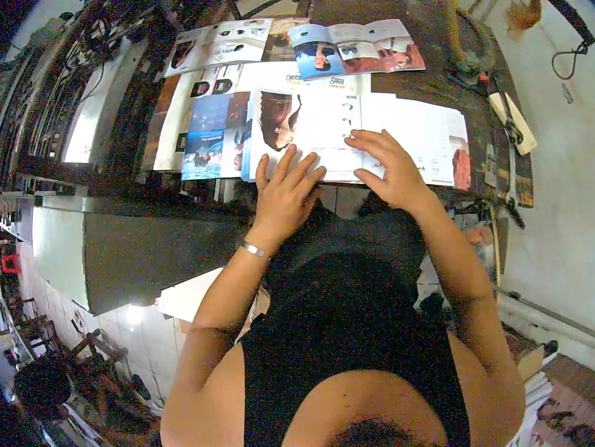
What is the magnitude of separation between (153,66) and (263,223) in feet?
1.85

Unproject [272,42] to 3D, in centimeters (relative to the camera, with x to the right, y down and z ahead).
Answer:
(-7.0, -43.8, 42.9)

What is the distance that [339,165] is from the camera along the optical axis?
40.9 cm

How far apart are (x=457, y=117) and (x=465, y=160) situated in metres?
0.10

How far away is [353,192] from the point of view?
1.313 ft

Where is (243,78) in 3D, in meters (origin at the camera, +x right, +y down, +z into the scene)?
(-0.126, -0.324, 0.437)

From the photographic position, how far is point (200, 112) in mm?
444

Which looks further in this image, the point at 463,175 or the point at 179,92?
the point at 179,92

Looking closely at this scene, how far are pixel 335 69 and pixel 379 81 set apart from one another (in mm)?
100

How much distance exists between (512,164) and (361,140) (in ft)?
1.39

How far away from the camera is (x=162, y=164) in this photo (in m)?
0.46

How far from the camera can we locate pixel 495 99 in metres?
0.36

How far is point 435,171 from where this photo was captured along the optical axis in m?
0.39

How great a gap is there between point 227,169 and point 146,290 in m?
0.34

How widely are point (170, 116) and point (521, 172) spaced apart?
0.88 meters

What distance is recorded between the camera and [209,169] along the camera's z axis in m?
0.44

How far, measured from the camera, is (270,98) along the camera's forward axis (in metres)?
0.40

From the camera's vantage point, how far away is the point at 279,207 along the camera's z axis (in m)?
0.38

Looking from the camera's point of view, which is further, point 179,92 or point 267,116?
point 179,92

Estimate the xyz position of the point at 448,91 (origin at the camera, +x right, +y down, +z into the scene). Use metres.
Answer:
(0.341, -0.307, 0.379)
